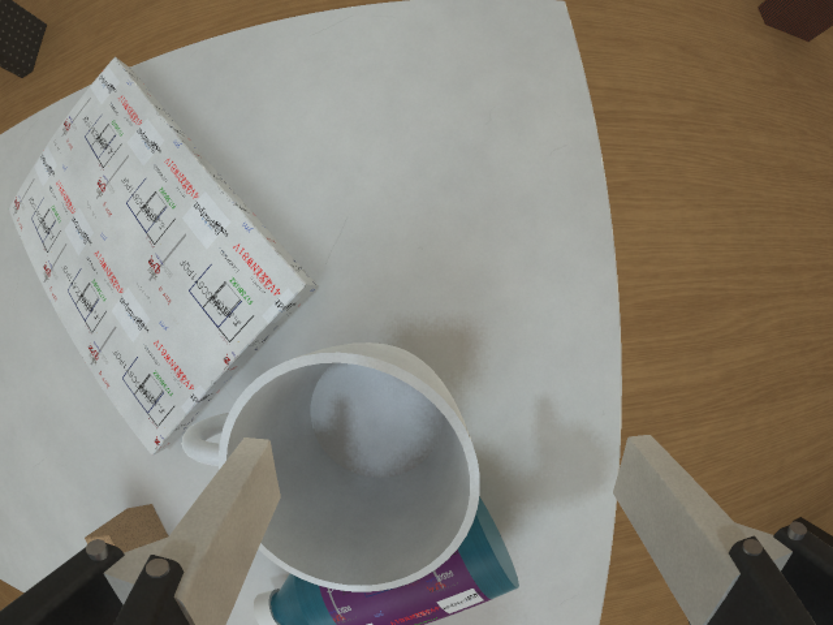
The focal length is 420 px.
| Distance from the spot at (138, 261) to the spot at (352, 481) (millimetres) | 184 |
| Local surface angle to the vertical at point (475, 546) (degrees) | 58 |
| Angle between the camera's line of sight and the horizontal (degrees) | 88 |
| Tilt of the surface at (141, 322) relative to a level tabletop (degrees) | 0 |
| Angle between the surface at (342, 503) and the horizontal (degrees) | 85 |
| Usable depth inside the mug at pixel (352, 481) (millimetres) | 96 |
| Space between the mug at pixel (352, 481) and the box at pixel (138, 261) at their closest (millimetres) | 20 |
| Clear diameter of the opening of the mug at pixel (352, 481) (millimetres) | 91 |
